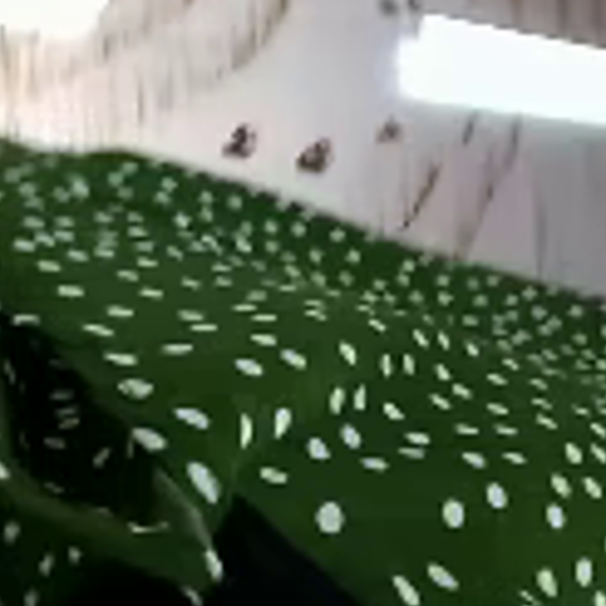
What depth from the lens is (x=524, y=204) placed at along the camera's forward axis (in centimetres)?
55.5

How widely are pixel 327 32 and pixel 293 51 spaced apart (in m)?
0.021

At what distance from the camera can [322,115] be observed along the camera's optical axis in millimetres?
475

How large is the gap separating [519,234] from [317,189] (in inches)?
4.88

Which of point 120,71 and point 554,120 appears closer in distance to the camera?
point 120,71

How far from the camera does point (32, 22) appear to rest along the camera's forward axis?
1.283 feet

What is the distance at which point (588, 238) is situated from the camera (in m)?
0.586

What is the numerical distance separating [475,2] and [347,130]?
9.7cm

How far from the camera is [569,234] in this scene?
0.576m

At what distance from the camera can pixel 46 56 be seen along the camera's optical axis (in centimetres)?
39.4

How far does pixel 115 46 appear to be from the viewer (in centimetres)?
41.2

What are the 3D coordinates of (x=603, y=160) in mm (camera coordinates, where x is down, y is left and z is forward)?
(-68, -144, 592)

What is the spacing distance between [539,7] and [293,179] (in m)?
0.169

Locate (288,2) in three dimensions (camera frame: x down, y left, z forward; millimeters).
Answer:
(-116, 6, 464)

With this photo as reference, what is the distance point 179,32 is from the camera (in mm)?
430

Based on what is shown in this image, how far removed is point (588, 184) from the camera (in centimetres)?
58.5

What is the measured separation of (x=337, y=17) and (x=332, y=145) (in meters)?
0.051

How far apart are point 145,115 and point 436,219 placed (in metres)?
0.153

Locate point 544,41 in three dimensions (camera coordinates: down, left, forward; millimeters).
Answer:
(-119, -110, 562)
